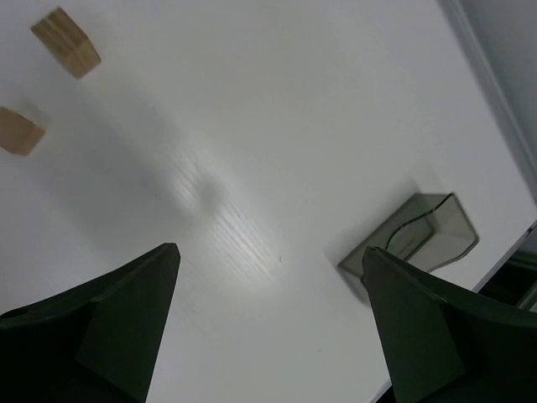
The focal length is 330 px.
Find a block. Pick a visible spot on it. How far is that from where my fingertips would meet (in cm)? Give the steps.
Where the fingertips would meet: pixel (268, 253), depth ≈ 14.9 cm
Block: pixel (65, 41), depth ≈ 26.4 cm
Forward = object depth - fingertip depth = 26.4 - 14.9 = 11.5 cm
Right of the fingertips ≈ -16.6 cm
Down from the fingertips ≈ -15.4 cm
Total distance = √(forward² + right² + down²) = √(11.5² + (-16.6)² + (-15.4)²) = 25.4 cm
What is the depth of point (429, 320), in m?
0.085
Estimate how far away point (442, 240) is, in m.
0.454
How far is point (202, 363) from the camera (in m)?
0.381
